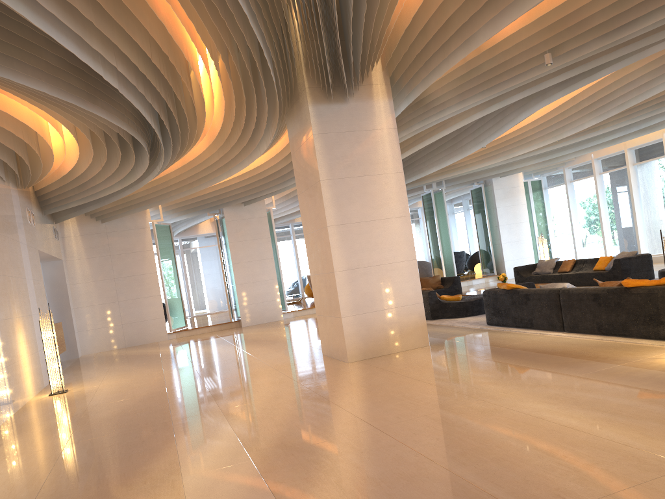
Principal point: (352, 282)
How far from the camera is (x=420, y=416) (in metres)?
4.71

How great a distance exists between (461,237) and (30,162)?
1988 cm

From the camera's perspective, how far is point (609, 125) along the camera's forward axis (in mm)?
13427

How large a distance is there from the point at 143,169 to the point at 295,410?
649 cm

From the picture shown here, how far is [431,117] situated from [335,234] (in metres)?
3.30

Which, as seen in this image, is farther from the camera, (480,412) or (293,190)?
(293,190)

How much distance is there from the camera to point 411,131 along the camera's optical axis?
1031cm

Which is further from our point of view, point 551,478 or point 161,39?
point 161,39

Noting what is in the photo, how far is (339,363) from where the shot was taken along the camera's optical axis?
26.0ft

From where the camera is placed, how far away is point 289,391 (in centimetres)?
654

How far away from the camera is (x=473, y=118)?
10177 millimetres

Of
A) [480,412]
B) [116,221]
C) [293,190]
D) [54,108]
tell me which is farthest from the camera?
[293,190]

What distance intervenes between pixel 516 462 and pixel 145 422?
4168 millimetres

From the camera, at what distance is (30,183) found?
37.5 ft

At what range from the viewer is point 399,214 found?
813 cm

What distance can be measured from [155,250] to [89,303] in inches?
310

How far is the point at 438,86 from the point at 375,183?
2.22 m

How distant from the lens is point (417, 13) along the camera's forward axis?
259 inches

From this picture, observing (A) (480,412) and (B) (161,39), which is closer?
(A) (480,412)

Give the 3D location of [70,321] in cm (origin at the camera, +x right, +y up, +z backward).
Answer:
(-739, -103, -1510)

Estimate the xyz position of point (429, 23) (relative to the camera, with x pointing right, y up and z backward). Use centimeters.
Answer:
(88, 297, -660)

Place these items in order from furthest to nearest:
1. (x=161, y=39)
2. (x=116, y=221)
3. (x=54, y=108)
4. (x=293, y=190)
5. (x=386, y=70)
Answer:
(x=293, y=190)
(x=116, y=221)
(x=386, y=70)
(x=54, y=108)
(x=161, y=39)

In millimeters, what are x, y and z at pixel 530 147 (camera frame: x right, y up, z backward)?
(4567, 3452, -14739)
